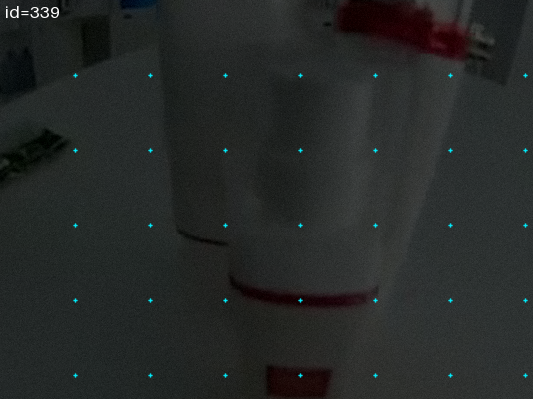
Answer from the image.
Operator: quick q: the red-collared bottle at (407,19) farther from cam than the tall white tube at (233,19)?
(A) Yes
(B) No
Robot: (B) No
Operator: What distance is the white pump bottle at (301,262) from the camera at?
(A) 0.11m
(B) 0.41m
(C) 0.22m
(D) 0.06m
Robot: (D) 0.06m
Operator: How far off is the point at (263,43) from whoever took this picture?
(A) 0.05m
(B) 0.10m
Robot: (B) 0.10m
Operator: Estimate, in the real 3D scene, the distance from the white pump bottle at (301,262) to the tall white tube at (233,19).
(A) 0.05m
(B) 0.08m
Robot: (B) 0.08m
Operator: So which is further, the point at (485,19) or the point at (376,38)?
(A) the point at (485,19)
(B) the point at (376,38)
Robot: (A) the point at (485,19)
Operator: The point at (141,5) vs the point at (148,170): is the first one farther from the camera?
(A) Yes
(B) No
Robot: (A) Yes
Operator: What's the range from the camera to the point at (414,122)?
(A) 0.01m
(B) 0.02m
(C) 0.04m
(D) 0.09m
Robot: (D) 0.09m
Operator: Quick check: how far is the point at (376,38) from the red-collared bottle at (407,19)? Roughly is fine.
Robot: 0.01m
